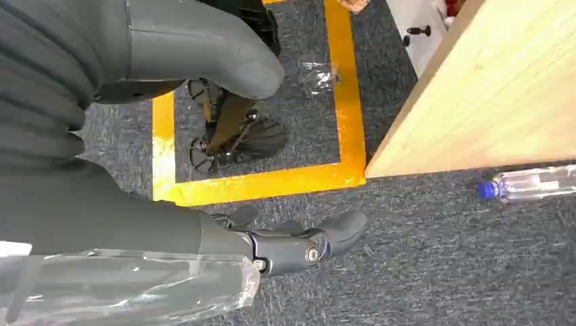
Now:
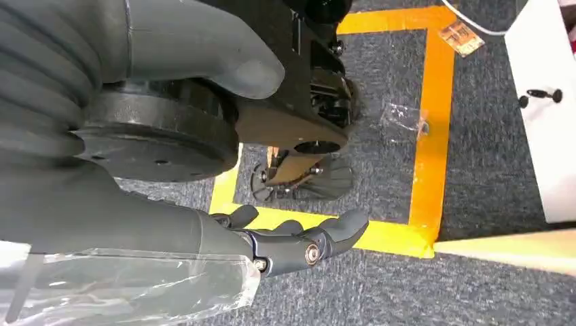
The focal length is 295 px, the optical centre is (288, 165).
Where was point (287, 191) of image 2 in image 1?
[228, 156]
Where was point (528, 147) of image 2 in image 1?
[417, 78]
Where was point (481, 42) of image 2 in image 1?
[368, 0]
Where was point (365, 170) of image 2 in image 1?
[295, 124]
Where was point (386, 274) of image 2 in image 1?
[331, 208]
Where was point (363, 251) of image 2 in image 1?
[307, 194]
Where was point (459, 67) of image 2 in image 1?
[355, 24]
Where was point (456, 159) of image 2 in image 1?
[367, 99]
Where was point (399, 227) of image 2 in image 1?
[333, 166]
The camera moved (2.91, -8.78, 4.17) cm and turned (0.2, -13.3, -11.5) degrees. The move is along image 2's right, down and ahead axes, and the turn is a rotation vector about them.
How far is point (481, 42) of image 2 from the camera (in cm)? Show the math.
Match in image 1: (368, 0)
Lens distortion: small
Corrected for the turn = (368, 0) rotated by (-0.2, 13.3, 11.5) degrees = (484, 12)
Shift in y = 12 - 42 = -30 px
Pixels from centre = 12 - 165 = -153 px
Depth = (focal length * move down - pixels from centre * move ahead) / shift = (295 * (-8.78) - (-153) * 4.17) / (-30) = (-2590.1 - (-638.01)) / (-30) = -1952.09 / (-30) = 65.1 cm
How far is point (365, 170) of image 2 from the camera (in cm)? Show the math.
Match in image 1: (295, 124)
Lens distortion: small
Corrected for the turn = (295, 124) rotated by (-0.2, 13.3, 11.5) degrees = (373, 133)
Shift in y = 133 - 170 = -37 px
Pixels from centre = 133 - 165 = -32 px
Depth = (focal length * move down - pixels from centre * move ahead) / shift = (295 * (-8.78) - (-32) * 4.17) / (-37) = (-2590.1 - (-133.44)) / (-37) = -2456.66 / (-37) = 66.4 cm
